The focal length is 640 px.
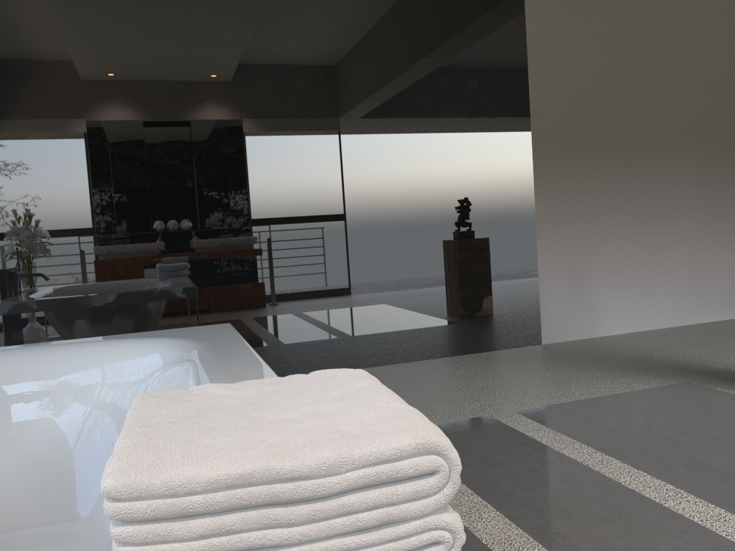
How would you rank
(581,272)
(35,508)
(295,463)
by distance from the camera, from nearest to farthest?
1. (295,463)
2. (35,508)
3. (581,272)

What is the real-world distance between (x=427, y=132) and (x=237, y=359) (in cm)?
258

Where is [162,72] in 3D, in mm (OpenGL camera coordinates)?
(-1097, 1052, -3408)

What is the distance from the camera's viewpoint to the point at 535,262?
416cm

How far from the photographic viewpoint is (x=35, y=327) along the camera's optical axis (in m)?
3.26

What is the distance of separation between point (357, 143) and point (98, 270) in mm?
1602

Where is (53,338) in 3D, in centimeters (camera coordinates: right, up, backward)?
(-162, -36, -329)

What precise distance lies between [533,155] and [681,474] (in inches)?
101

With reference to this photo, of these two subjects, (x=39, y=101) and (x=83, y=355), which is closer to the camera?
(x=83, y=355)

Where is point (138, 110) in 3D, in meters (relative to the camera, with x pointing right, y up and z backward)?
(-1.21, 0.84, -3.38)

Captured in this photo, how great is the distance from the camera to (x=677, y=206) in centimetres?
450

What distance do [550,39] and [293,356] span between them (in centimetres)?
261

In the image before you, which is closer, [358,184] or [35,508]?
[35,508]

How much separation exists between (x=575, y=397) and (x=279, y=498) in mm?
2619

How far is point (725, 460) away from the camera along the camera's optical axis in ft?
6.75

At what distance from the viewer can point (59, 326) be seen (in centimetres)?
329

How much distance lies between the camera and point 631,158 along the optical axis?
4361mm

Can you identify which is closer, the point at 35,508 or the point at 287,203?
the point at 35,508

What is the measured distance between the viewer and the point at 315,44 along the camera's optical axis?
3.66 m

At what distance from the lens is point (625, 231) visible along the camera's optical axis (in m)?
4.37

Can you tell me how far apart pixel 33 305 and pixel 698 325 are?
4.26 meters

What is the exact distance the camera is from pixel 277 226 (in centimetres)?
363

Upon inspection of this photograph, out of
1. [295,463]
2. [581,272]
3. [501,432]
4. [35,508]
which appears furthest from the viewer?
[581,272]
